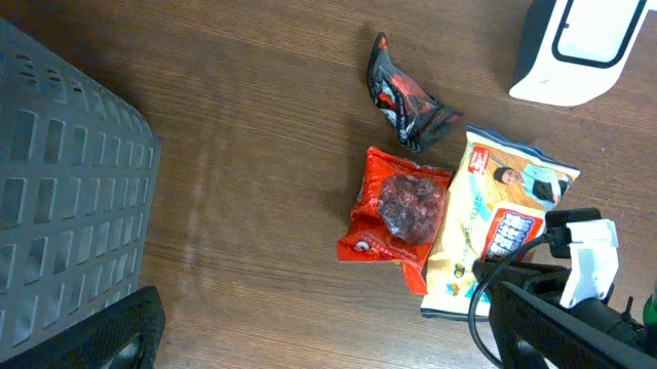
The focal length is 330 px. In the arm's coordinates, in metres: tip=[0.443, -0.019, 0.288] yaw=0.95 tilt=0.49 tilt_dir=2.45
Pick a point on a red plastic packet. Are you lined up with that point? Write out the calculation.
Red plastic packet: at (397, 209)
Spot straight below the gripper: (318, 221)
Offset right in the picture ≈ 0.083 m
Offset up in the picture ≈ 0.016 m
Picture right, in the arm's axes = (cos(yaw), sin(yaw)) = (cos(0.95), sin(0.95)) = (0.582, 0.813)
Picture up, in the arm's axes = (-sin(yaw), cos(yaw)) = (-0.813, 0.582)
Move = offset right × picture right + offset up × picture up = 0.083 × (0.582, 0.813) + 0.016 × (-0.813, 0.582) = (0.035, 0.077) m
Target = tip + move = (0.443, -0.019) + (0.035, 0.077) = (0.478, 0.058) m
Distance to move = √(0.035² + 0.077²) = 0.085 m
Lined up (within 0.02 m)? 0.085 ≥ 0.02, so no
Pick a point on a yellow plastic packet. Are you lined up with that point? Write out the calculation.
Yellow plastic packet: at (511, 183)
Spot straight below the gripper: (318, 221)
Offset right in the picture ≈ 0.193 m
Offset up in the picture ≈ 0.043 m
Picture right, in the arm's axes = (cos(yaw), sin(yaw)) = (cos(0.95), sin(0.95)) = (0.582, 0.813)
Picture up, in the arm's axes = (-sin(yaw), cos(yaw)) = (-0.813, 0.582)
Move = offset right × picture right + offset up × picture up = 0.193 × (0.582, 0.813) + 0.043 × (-0.813, 0.582) = (0.077, 0.182) m
Target = tip + move = (0.443, -0.019) + (0.077, 0.182) = (0.520, 0.163) m
Distance to move = √(0.077² + 0.182²) = 0.198 m
Lined up (within 0.02 m)? 0.198 ≥ 0.02, so no
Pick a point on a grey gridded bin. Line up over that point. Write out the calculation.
Grey gridded bin: at (80, 142)
Spot straight below the gripper: (318, 221)
Offset right in the picture ≈ -0.163 m
Offset up in the picture ≈ 0.064 m
Picture right, in the arm's axes = (cos(yaw), sin(yaw)) = (cos(0.95), sin(0.95)) = (0.582, 0.813)
Picture up, in the arm's axes = (-sin(yaw), cos(yaw)) = (-0.813, 0.582)
Move = offset right × picture right + offset up × picture up = -0.163 × (0.582, 0.813) + 0.064 × (-0.813, 0.582) = (-0.147, -0.095) m
Target = tip + move = (0.443, -0.019) + (-0.147, -0.095) = (0.296, -0.114) m
Distance to move = √((-0.147)² + (-0.095)²) = 0.175 m
Lined up before moving (within 0.02 m)? 0.175 ≥ 0.02, so no
